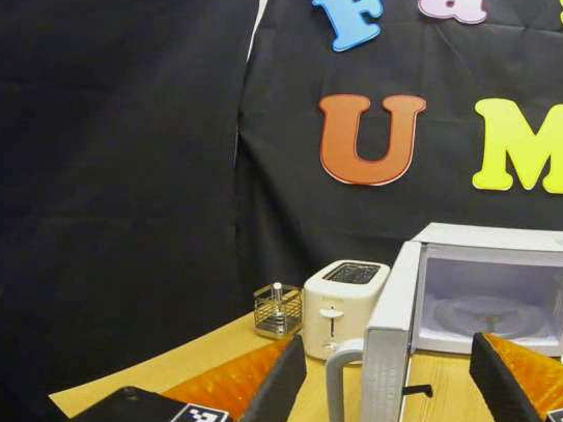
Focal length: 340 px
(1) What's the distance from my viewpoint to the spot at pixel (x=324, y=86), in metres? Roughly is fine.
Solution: 0.95 metres
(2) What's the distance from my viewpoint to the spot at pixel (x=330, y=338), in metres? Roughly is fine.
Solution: 0.50 metres
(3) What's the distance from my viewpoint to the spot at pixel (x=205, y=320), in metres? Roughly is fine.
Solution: 0.98 metres
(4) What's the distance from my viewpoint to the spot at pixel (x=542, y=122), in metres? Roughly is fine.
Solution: 0.66 metres
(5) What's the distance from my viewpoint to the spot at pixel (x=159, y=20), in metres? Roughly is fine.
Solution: 0.78 metres
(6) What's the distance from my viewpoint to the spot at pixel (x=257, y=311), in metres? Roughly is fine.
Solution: 0.61 metres
